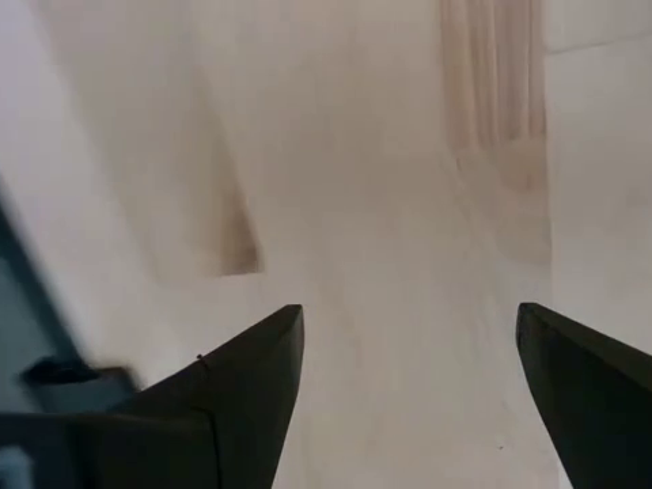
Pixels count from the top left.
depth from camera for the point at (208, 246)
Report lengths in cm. approximately 16.0 cm
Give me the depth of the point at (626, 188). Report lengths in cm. approximately 11.9 cm
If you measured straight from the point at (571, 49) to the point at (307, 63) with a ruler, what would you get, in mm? approximately 71 mm
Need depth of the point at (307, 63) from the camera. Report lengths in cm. approximately 12.7 cm
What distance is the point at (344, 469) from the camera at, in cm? approximately 19.2 cm
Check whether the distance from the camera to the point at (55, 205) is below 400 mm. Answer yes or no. yes
